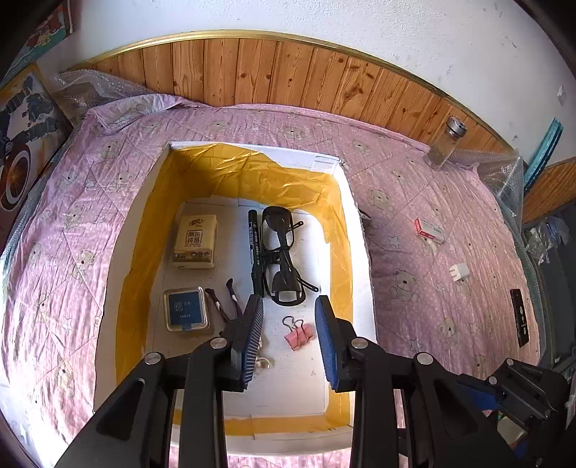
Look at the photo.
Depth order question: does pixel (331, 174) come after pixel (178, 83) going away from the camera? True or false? False
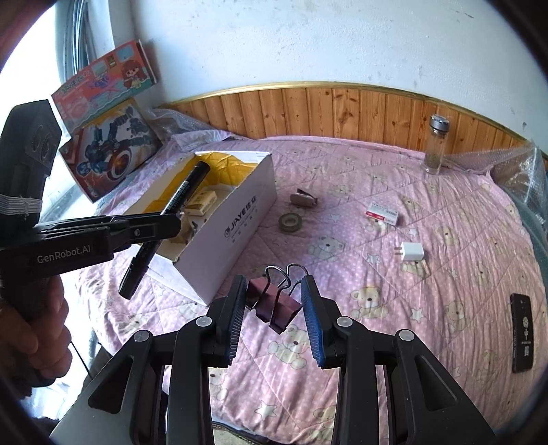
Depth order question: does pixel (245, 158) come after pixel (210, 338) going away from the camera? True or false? True
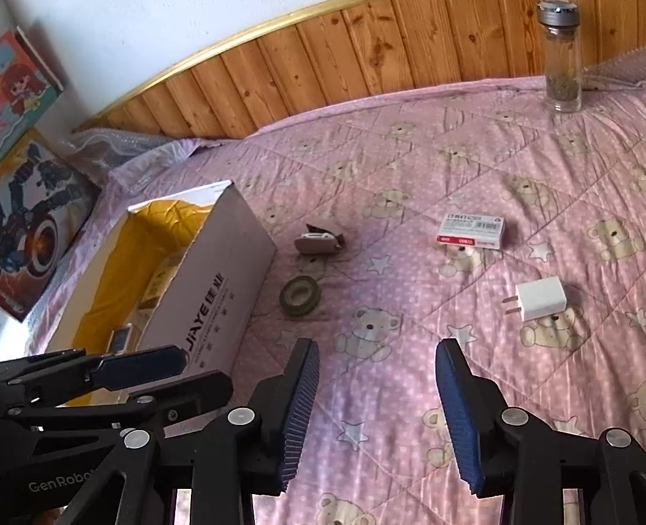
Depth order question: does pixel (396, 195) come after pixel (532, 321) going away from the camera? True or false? True
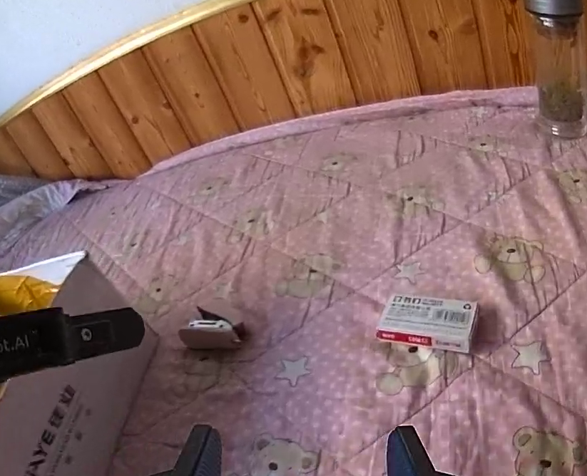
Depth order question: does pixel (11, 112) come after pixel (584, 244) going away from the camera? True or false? True
